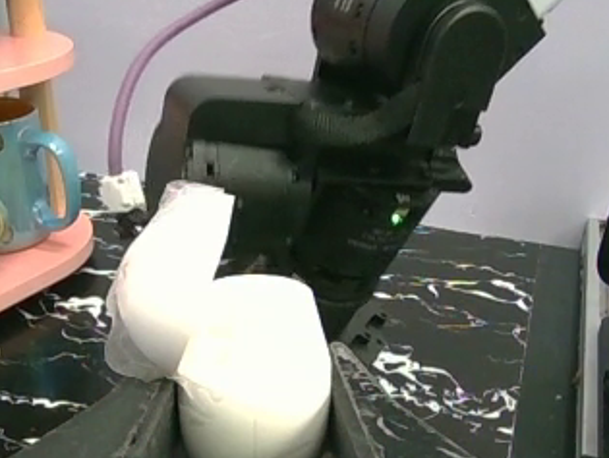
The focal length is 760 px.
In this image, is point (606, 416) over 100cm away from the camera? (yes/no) No
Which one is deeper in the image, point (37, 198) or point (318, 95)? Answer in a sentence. That would be point (37, 198).
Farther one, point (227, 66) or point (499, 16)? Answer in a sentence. It would be point (227, 66).
